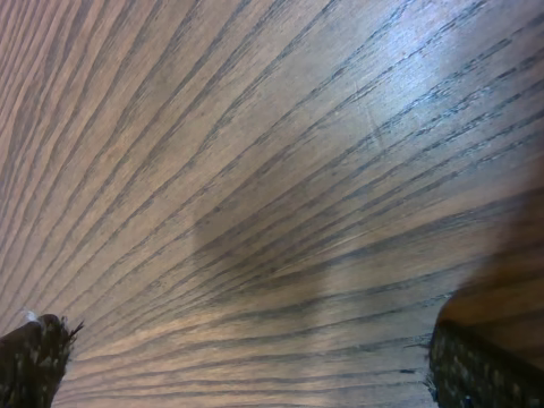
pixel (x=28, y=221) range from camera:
0.196 meters
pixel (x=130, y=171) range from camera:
0.140 meters
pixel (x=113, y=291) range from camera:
0.174 meters
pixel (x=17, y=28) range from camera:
0.148 meters
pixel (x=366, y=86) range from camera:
0.088 meters
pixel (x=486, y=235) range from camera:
0.086 meters
